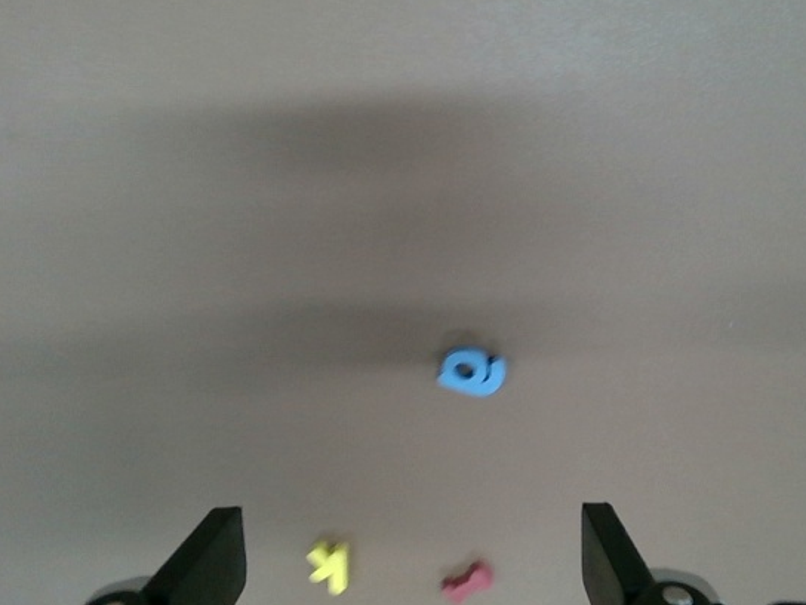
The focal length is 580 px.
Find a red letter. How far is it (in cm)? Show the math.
Location: (467, 583)
Edges: (445, 595), (491, 570)
Size in the image = sqrt((491 - 445)^2 + (595 - 570)^2) = 52 px
Real size ≈ 3.4 cm
Distance from the camera = focal length * real size / size in the image = 580 * 3.4 / 52 = 37.9 cm
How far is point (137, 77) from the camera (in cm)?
26.6
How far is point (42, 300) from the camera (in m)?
0.309
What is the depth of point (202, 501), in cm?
35.3
